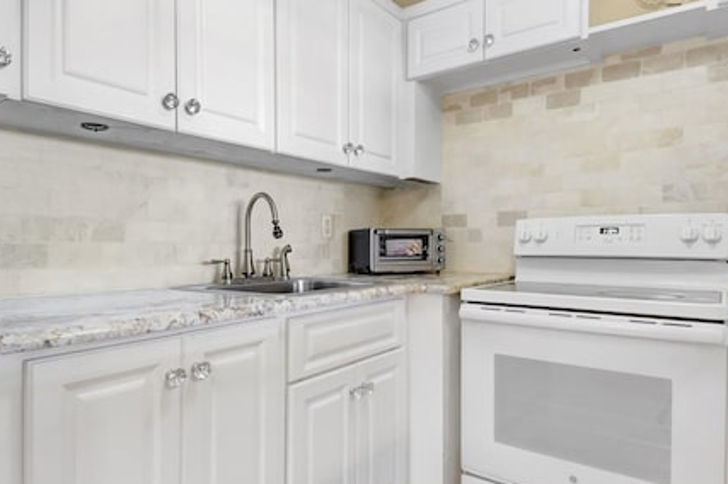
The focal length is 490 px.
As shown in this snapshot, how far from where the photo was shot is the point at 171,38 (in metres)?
1.43

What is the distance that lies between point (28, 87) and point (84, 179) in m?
0.45

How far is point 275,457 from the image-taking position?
1391 mm

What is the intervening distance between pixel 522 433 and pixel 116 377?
137cm

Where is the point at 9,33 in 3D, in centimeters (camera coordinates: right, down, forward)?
(-81, -48, 111)

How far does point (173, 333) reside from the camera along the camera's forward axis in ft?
3.75

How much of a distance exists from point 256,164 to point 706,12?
182 cm

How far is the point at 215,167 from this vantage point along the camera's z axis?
1.94 metres

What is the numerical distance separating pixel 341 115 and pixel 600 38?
3.70ft

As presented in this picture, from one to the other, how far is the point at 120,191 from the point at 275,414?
2.96 feet

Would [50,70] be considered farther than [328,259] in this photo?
No

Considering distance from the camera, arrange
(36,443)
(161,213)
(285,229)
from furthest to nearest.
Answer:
(285,229) > (161,213) > (36,443)

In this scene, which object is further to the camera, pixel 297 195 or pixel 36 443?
pixel 297 195

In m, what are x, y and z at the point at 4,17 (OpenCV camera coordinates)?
(-0.82, -0.51, 1.10)

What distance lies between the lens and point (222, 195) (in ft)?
6.47

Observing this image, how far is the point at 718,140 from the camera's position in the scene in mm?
2001

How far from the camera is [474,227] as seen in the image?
263 cm

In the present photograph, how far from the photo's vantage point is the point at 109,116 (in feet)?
4.27

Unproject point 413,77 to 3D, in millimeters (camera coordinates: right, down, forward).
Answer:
(247, -829, 2483)

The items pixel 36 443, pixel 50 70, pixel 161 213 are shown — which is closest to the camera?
pixel 36 443

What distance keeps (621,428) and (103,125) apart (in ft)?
6.02

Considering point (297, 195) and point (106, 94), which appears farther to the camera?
point (297, 195)

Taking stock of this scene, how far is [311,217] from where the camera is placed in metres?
2.40
